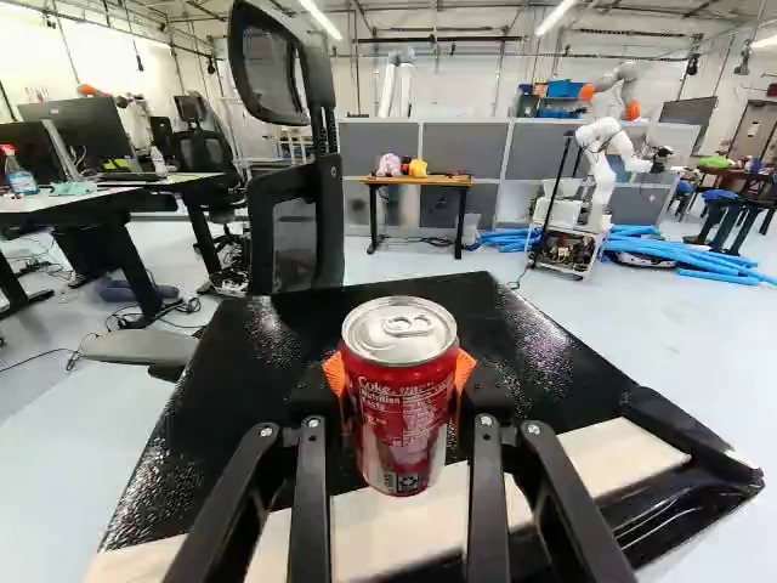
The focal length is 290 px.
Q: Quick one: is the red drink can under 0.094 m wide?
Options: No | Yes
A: Yes
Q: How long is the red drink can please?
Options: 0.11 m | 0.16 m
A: 0.11 m
